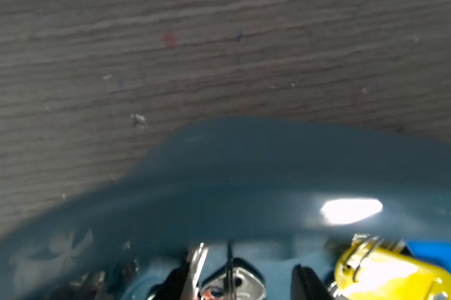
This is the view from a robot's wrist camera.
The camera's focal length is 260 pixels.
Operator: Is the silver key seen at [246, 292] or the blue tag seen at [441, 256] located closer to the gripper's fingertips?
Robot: silver key
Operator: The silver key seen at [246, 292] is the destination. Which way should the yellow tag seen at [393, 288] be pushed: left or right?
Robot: left
